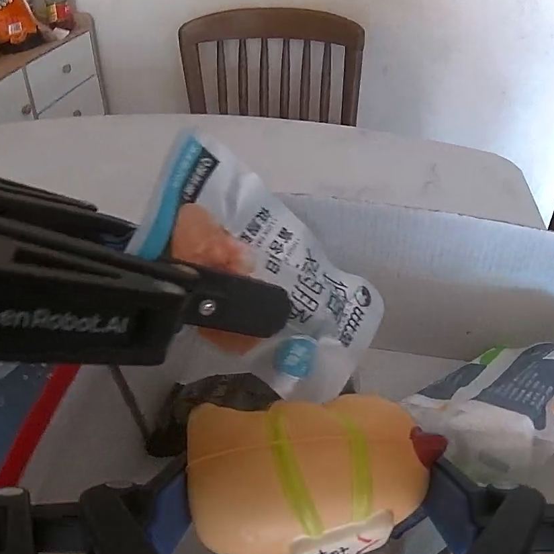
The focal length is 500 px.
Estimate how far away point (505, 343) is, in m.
0.305
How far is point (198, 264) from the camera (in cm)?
14.7
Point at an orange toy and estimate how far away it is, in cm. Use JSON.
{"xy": [305, 485], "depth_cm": 11.1}
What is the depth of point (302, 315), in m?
0.184
